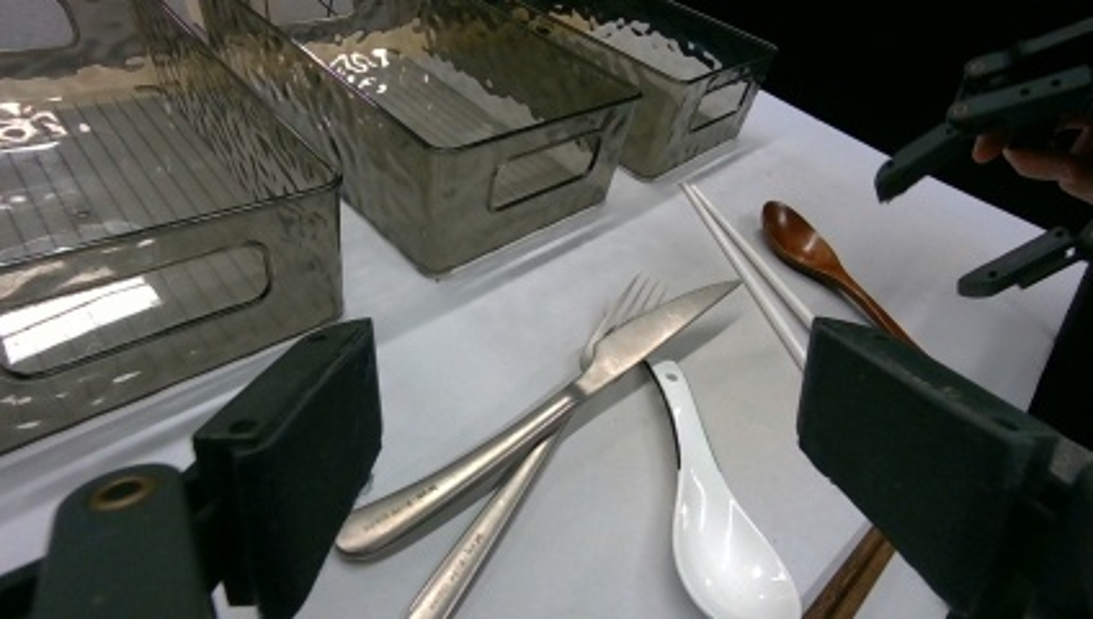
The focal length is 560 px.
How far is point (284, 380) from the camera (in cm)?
7.2
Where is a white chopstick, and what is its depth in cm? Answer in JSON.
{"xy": [715, 223], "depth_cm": 38.8}
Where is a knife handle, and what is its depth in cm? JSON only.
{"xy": [380, 522], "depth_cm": 20.0}
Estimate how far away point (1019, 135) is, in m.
0.275
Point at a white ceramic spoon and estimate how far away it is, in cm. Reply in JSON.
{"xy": [733, 573], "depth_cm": 19.9}
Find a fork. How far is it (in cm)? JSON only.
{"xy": [444, 586], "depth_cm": 19.0}
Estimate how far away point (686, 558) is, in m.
0.201
